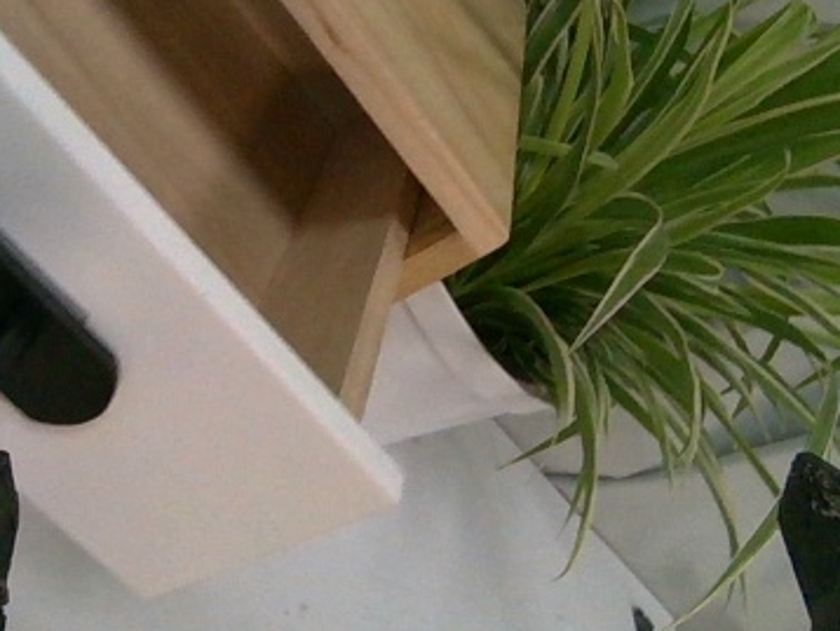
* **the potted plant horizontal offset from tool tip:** Right: 20.8 cm.
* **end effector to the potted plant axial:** 29.2 cm.
